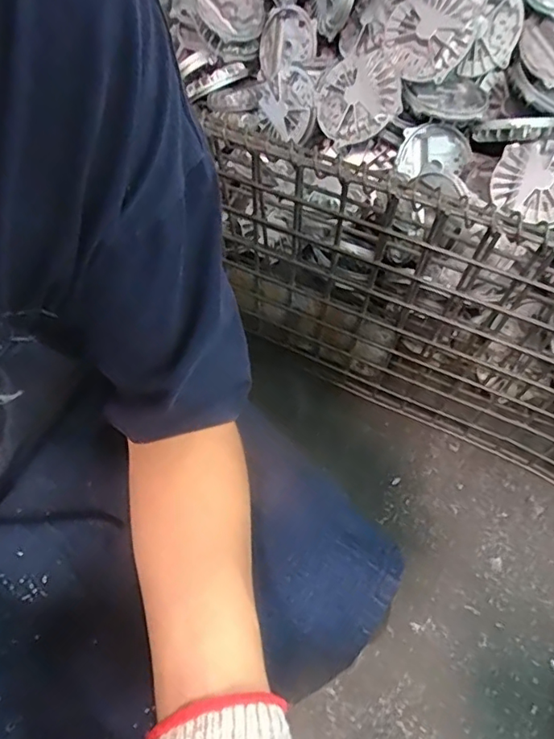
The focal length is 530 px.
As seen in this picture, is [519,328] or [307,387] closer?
[519,328]

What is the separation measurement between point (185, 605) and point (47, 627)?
174 mm

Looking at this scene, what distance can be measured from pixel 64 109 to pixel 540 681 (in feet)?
2.89

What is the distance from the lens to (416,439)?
89.5 centimetres

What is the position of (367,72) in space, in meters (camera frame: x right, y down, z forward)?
(0.116, -0.381, 0.677)

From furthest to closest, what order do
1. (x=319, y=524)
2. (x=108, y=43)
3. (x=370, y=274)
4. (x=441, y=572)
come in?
(x=441, y=572) → (x=370, y=274) → (x=319, y=524) → (x=108, y=43)

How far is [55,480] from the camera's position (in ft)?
1.46

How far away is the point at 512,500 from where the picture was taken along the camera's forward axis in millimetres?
844

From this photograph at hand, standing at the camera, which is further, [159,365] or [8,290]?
[159,365]

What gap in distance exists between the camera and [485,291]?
2.184 feet

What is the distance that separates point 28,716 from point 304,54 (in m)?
0.88

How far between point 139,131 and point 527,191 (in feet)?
1.75

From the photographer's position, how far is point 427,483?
867mm

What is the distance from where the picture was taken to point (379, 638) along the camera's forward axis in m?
0.77

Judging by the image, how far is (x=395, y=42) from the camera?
696 mm

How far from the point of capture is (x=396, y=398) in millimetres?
790

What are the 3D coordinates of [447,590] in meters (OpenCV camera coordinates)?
(0.254, 0.329, 0.787)

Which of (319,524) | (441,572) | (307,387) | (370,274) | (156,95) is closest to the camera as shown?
(156,95)

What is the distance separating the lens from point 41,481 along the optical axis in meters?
0.44

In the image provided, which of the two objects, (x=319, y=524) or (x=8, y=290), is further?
(x=319, y=524)

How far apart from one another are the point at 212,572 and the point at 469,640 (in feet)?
2.05

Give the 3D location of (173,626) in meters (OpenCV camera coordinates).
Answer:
(-0.053, 0.133, 0.272)
